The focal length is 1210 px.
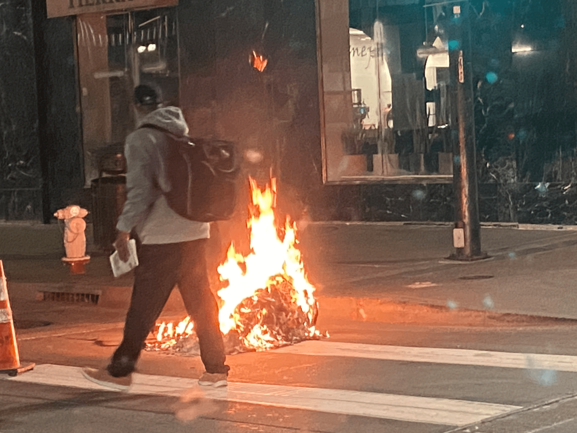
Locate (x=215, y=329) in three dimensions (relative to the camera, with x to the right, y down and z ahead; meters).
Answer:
(-0.46, 0.71, 7.61)

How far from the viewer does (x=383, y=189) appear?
57.5 feet

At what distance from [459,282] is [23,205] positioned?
11914 mm

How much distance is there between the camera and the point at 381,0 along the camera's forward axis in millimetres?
17470

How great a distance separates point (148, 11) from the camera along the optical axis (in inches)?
773

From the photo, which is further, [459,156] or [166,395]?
[459,156]

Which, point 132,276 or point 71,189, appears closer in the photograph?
point 132,276

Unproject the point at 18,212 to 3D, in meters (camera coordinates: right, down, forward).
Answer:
(-4.83, -0.07, 21.49)

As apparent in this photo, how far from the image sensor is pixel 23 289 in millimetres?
13241

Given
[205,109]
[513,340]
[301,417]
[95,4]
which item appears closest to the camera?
[301,417]

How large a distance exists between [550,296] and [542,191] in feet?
17.8

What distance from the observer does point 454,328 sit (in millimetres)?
9719

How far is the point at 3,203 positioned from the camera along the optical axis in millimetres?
21692

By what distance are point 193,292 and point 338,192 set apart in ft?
34.7

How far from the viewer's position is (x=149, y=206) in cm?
735

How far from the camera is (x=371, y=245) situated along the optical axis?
1504 cm

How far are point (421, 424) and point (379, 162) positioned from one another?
1152cm

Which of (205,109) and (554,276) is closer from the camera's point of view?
(554,276)

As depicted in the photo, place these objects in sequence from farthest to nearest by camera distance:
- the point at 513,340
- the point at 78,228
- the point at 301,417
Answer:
the point at 78,228
the point at 513,340
the point at 301,417

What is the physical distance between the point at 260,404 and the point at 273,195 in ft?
10.8

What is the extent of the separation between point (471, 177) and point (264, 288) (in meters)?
3.99

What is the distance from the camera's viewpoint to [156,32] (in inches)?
770

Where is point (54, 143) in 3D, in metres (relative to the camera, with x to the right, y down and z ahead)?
(-4.11, -1.29, 21.14)
